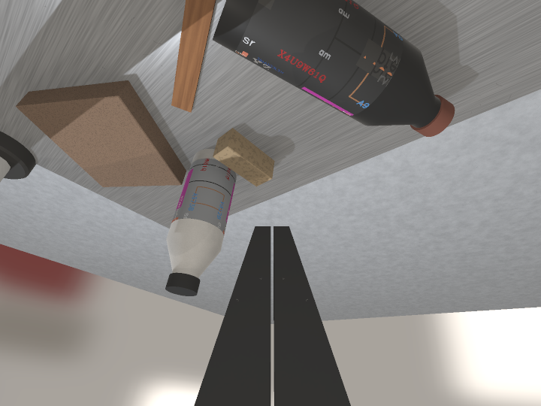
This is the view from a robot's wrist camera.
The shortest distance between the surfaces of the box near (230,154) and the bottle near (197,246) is 1.0cm.
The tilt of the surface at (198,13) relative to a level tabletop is 0°.
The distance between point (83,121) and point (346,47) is 25.9cm.
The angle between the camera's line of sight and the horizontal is 33°.
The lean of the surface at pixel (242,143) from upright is 0°.
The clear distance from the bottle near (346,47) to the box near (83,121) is 11.7cm.
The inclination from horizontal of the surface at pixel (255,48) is 17°.
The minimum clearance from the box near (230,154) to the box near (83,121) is 6.1cm.
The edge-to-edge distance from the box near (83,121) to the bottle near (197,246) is 1.5cm.
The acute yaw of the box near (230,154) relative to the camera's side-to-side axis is 46°.
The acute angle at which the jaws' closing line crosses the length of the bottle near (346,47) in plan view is 28°.
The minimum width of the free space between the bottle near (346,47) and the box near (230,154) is 10.1cm.
